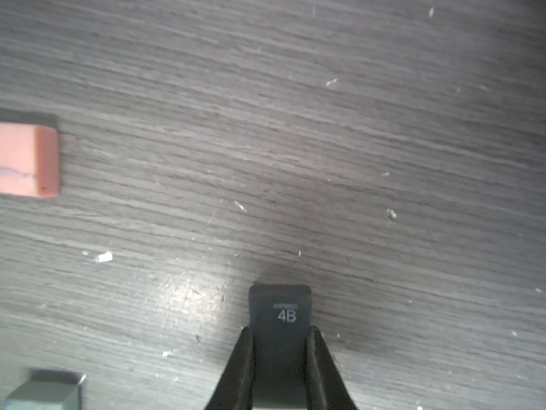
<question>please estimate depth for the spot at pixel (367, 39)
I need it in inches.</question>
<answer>Approx. 3.3 inches.</answer>
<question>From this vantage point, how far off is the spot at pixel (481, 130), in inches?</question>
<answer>Approx. 3.3 inches.</answer>
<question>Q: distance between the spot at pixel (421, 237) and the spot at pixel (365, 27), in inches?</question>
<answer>Approx. 3.1 inches.</answer>
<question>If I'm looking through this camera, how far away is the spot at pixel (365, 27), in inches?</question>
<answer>Approx. 3.3 inches.</answer>
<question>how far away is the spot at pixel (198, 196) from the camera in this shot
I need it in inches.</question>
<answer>Approx. 3.8 inches.</answer>
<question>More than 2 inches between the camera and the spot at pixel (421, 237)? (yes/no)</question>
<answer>Yes.</answer>
